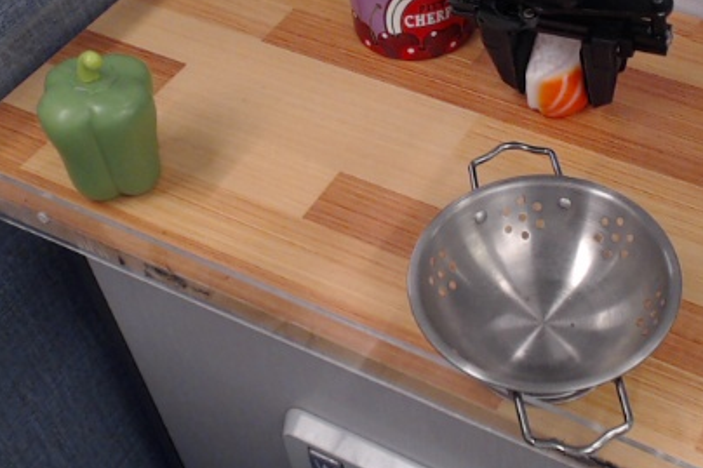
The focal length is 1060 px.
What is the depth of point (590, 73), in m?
0.465
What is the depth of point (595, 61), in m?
0.456
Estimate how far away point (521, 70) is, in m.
0.498
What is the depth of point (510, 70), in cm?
48.8
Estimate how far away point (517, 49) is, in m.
0.485
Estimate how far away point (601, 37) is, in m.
0.446
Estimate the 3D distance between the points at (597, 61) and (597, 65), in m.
0.002
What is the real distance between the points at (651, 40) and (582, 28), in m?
0.031
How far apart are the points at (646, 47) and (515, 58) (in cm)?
6.5
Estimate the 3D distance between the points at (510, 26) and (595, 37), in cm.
4.0
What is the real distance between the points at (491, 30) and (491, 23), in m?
0.005
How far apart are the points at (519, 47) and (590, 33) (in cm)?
4.5
